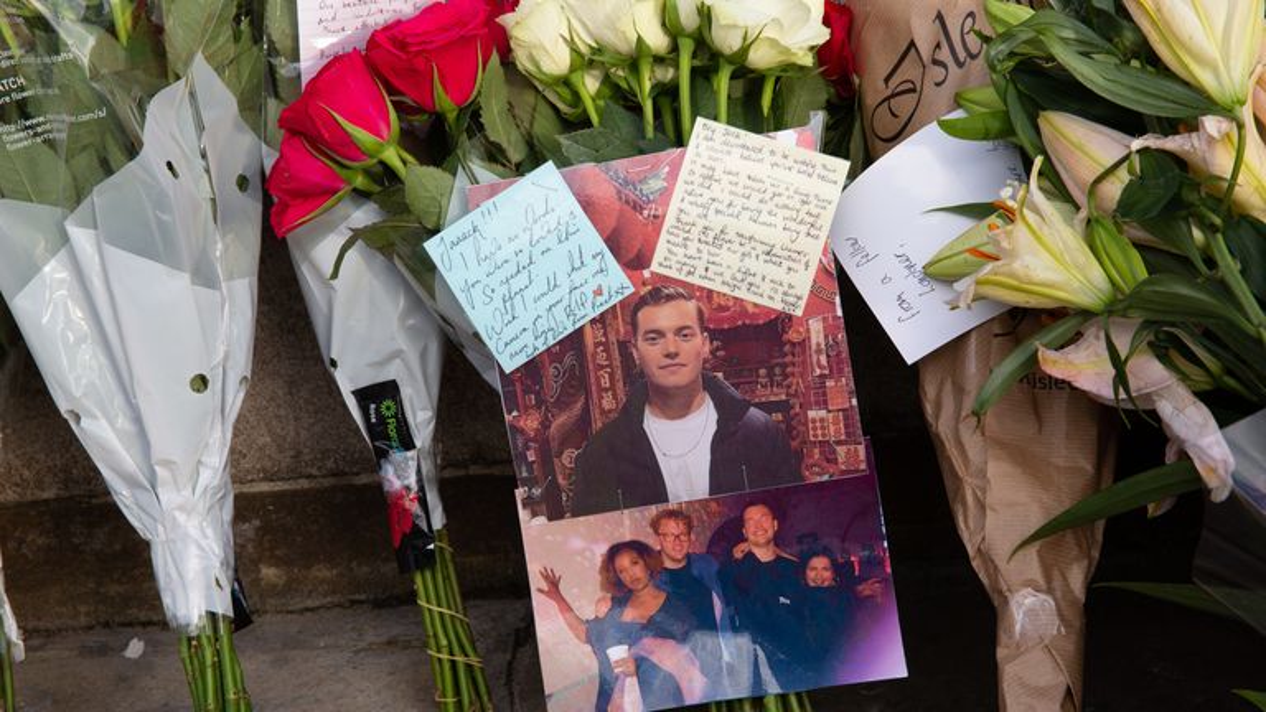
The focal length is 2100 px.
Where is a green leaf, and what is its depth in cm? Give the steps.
Location: (1121, 498)
Endpoints: (1011, 551), (1194, 470)
Size in the image = √((1194 - 1011)² + (551 - 470)²) = 200 px
True size ≈ 9.6 cm
Distance from the camera = focal length × true size / size in the image = 2100 × 9.6 / 200 = 100.8 cm
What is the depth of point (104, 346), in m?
1.147
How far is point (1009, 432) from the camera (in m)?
1.076
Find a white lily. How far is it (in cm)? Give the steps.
Location: (1146, 396)
Endpoints: (1077, 341), (1233, 468)
Size in the image = √((1233 - 1077)² + (468 - 341)²) = 201 px
True size ≈ 9.4 cm
Distance from the camera = focal length × true size / size in the image = 2100 × 9.4 / 201 = 98.2 cm
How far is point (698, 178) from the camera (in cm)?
108.4
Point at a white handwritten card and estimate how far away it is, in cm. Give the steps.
Location: (917, 233)
Endpoints: (892, 341), (943, 132)
Size in the image = √((943 - 892)² + (341 - 132)²) = 215 px
True size ≈ 11.2 cm
Distance from the camera = focal length × true size / size in the image = 2100 × 11.2 / 215 = 109.4 cm
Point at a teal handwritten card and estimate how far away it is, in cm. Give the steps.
Location: (528, 267)
Endpoints: (506, 190), (551, 345)
Size in the image = √((551 - 506)² + (345 - 190)²) = 161 px
True size ≈ 8.4 cm
Distance from the camera = focal length × true size / size in the image = 2100 × 8.4 / 161 = 109.6 cm
